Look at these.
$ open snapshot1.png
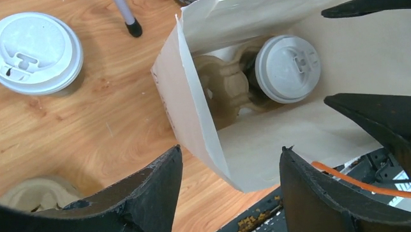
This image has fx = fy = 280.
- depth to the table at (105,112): 41 cm
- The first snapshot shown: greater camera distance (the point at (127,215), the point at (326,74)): the point at (326,74)
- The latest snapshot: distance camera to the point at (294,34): 38 cm
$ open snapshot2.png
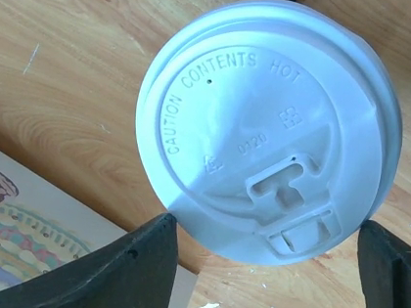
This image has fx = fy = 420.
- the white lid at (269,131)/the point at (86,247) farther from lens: the point at (86,247)
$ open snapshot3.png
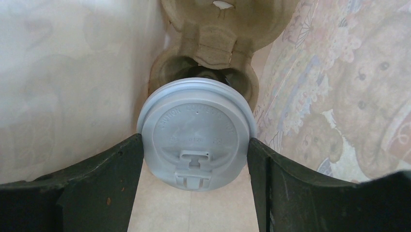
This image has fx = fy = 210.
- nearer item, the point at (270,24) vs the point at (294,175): the point at (294,175)
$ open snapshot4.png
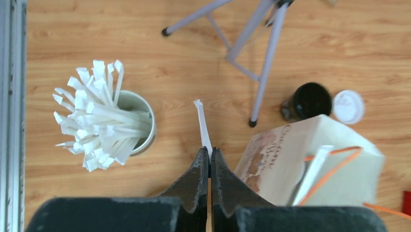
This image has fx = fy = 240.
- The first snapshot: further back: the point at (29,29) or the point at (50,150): the point at (50,150)
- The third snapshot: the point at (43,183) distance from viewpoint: 6 cm
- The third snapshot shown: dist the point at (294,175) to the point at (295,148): 8 cm
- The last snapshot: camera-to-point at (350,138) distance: 33 cm
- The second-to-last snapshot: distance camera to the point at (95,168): 9 cm
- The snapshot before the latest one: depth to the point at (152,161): 15 cm
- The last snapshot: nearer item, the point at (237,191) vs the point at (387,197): the point at (237,191)
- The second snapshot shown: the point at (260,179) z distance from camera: 13 cm
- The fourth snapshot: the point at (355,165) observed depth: 34 cm
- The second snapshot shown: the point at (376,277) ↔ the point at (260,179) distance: 5 cm
